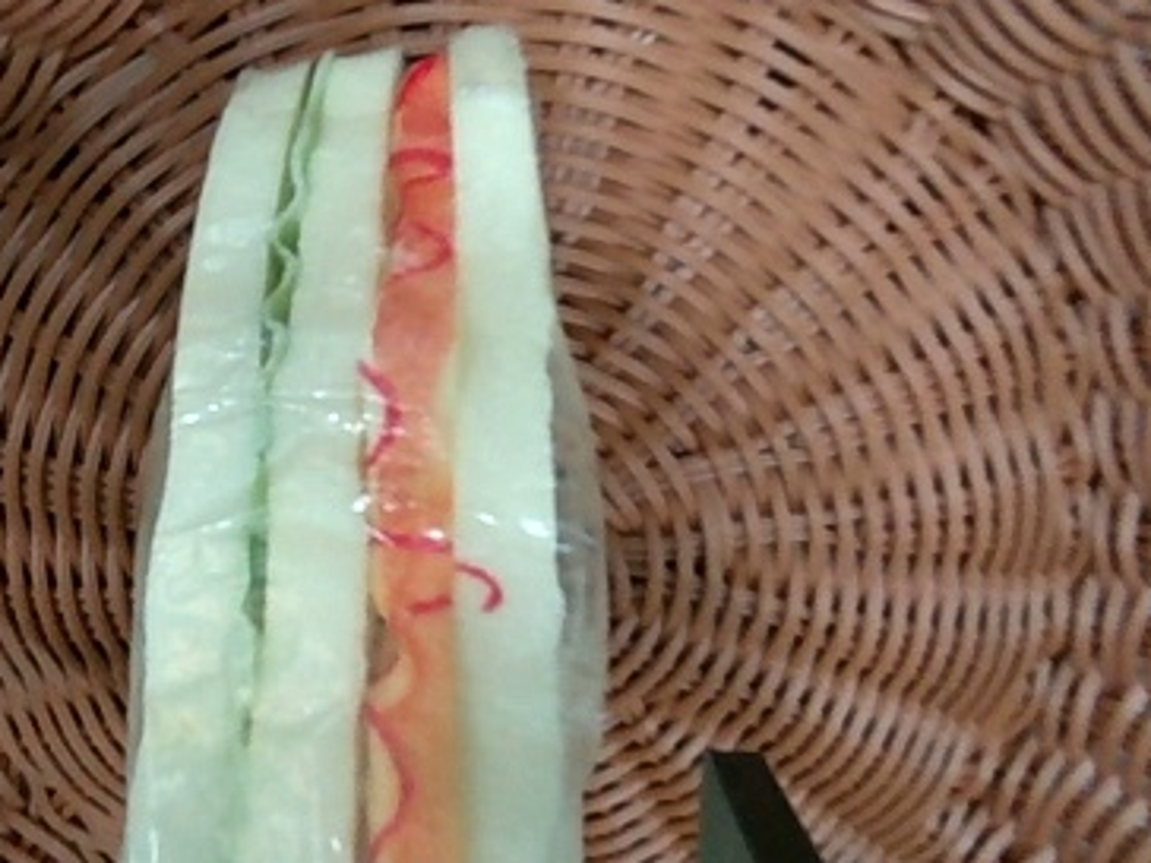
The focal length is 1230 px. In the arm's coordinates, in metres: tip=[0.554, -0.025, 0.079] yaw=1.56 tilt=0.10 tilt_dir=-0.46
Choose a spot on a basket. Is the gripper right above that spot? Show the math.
Basket: pixel (994, 153)
Where the gripper would land: (347, 769)
Offset right in the picture ~ 0.102 m
Offset up in the picture ~ 0.076 m
Picture right, in the arm's axes = (cos(yaw), sin(yaw)) = (cos(1.56), sin(1.56)) = (0.011, 1.000)
Picture up, in the arm's axes = (-sin(yaw), cos(yaw)) = (-1.000, 0.011)
Move = offset right * picture right + offset up * picture up = 0.102 * (0.011, 1.000) + 0.076 * (-1.000, 0.011) = (-0.075, 0.103) m
New position = tip + move = (0.554, -0.025) + (-0.075, 0.103) = (0.479, 0.078) m
Length of the move = sqrt((-0.075)**2 + 0.103**2) = 0.127 m
Lined up (within 0.02 m)? 0.127 >= 0.02, so no
